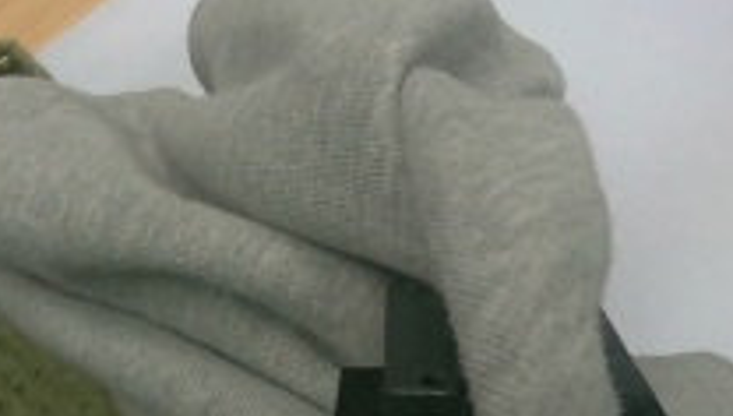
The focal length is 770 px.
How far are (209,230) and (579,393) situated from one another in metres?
0.063

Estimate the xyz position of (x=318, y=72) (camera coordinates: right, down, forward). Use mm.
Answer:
(-6, -17, 100)

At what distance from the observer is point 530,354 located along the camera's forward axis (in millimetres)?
74

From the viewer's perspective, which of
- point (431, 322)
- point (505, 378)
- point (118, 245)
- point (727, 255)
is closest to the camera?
point (505, 378)

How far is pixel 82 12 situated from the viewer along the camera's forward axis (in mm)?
496

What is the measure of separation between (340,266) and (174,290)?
0.101ft

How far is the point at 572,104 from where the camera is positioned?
433mm

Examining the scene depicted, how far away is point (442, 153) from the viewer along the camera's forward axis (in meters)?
0.089

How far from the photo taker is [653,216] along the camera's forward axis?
399mm

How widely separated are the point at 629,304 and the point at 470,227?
0.325 m

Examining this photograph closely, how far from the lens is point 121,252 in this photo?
0.116 meters

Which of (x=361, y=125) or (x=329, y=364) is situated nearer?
(x=361, y=125)

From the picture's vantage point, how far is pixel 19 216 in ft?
0.392

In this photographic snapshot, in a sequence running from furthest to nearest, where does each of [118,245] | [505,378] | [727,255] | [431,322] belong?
1. [727,255]
2. [118,245]
3. [431,322]
4. [505,378]

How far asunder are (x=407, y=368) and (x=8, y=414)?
35.6 centimetres

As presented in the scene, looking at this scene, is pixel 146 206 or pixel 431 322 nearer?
pixel 431 322

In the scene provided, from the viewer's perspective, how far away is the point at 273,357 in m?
0.123

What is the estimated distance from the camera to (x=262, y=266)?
11.2 cm

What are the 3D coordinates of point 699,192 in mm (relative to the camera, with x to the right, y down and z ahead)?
(179, -8, 402)

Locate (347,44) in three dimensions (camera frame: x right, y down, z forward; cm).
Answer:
(-0.2, -2.1, 10.0)

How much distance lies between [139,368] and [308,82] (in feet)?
0.198

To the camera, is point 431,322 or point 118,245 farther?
point 118,245

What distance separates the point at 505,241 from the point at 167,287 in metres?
0.066
